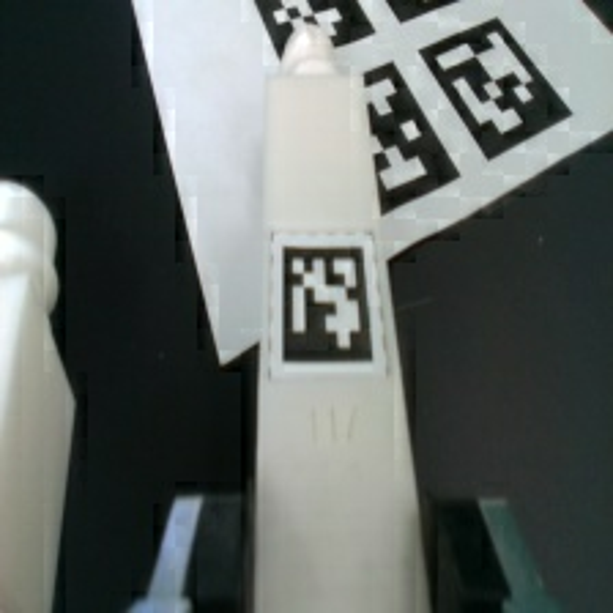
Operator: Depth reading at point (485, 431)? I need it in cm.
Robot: 12.2 cm
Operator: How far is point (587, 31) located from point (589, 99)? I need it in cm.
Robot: 3.6 cm
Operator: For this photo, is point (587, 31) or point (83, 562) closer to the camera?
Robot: Point (83, 562)
